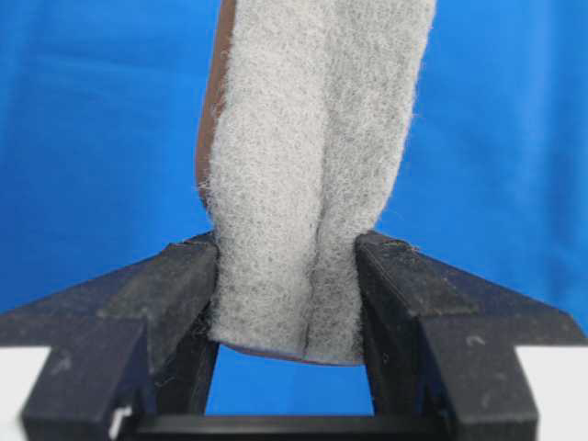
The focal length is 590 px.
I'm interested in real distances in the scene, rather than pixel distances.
The Euclidean distance from pixel (540, 389) to pixel (136, 185) measures two hundred fifty-three millimetres.
As the crow flies, pixel (186, 164) to pixel (76, 293) is two hundred one millimetres.
The additional distance from the camera to pixel (162, 163), beyond pixel (260, 181), is one hundred eighty millimetres.
The depth of pixel (136, 185) is two hundred ninety-nine millimetres.
Checking pixel (540, 389) against pixel (76, 293), the farther from the camera turns out to be pixel (76, 293).
Measured from the camera, the farther of pixel (186, 164) and pixel (124, 367) is pixel (186, 164).
Pixel (260, 181) and pixel (162, 163) sit about one hundred eighty-nine millimetres from each other.
